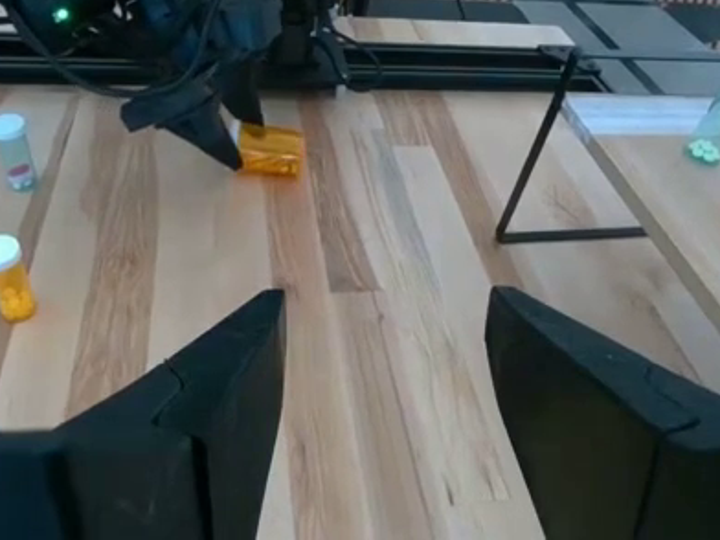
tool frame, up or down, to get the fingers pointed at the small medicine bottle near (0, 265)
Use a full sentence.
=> For pointing at the small medicine bottle near (0, 265), the required vertical shift in gripper coordinates is down.
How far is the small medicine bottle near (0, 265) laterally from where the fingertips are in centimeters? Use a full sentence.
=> The side offset from the fingertips to the small medicine bottle near (0, 265) works out to 21.8cm to the left.
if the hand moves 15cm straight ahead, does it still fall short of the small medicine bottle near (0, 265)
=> Yes.
